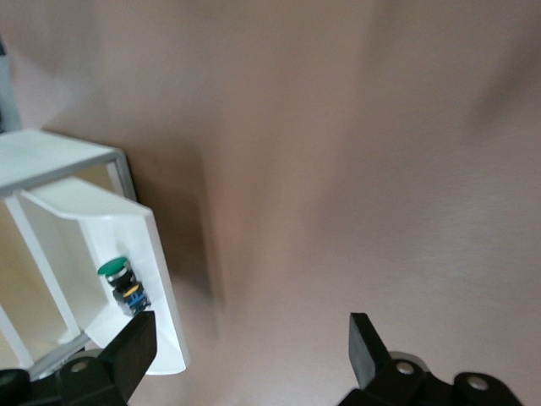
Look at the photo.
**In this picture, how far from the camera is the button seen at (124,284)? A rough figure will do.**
That's 43 cm.

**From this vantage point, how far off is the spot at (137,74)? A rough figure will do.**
Looks like 41 cm.

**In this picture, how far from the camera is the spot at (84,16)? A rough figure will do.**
Roughly 43 cm from the viewpoint.

